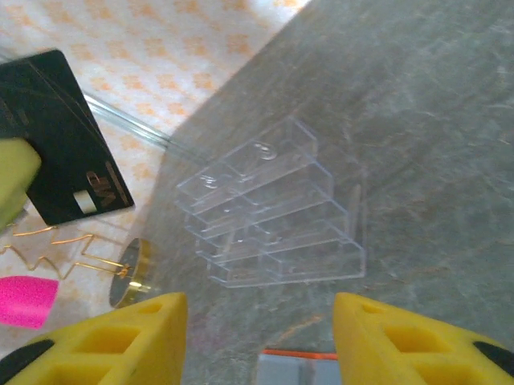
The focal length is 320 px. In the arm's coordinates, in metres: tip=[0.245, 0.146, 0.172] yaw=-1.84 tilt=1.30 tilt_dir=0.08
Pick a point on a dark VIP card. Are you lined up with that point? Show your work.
Dark VIP card: pixel (79, 184)
Spot straight below the gripper: (484, 368)
Offset right in the image ≈ -0.088 m
Offset up in the image ≈ 0.076 m
Image right, in the arm's axes = (cos(yaw), sin(yaw)) = (cos(-1.84), sin(-1.84)) = (-0.266, -0.964)
Image up, in the arm's axes = (-sin(yaw), cos(yaw)) = (0.964, -0.266)
Move = offset right × image right + offset up × image up = -0.088 × (-0.266, -0.964) + 0.076 × (0.964, -0.266) = (0.097, 0.065) m
Goal = tip + move = (0.245, 0.146) + (0.097, 0.065) = (0.342, 0.211) m
Distance to move = √(0.097² + 0.065²) = 0.117 m
Lined up (within 0.02 m)? 0.117 ≥ 0.02, so no
